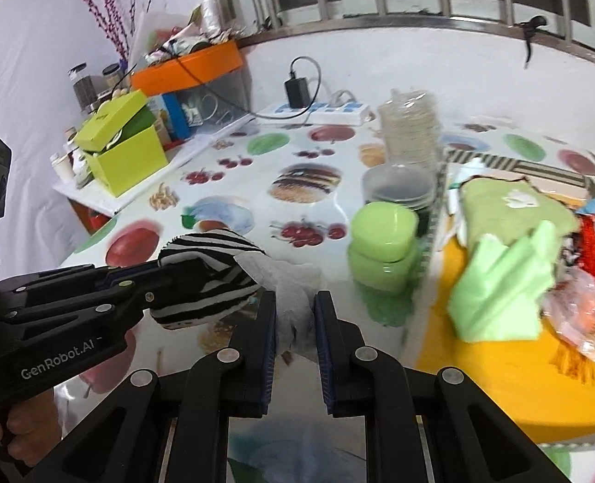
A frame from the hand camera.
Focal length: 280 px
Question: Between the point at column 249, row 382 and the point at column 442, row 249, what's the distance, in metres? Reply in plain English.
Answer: Around 0.227 metres.

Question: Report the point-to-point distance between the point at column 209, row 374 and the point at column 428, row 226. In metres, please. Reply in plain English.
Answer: Best guess: 0.215 metres.

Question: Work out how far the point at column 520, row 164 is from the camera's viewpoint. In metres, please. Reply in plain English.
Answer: Depth: 0.271 metres.

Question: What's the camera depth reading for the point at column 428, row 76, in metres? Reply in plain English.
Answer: It's roughly 0.475 metres from the lens.

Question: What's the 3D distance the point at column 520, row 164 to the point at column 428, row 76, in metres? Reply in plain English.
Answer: My estimate is 0.321 metres.

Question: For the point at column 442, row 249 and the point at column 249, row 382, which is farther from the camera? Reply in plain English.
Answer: The farther one is the point at column 442, row 249.

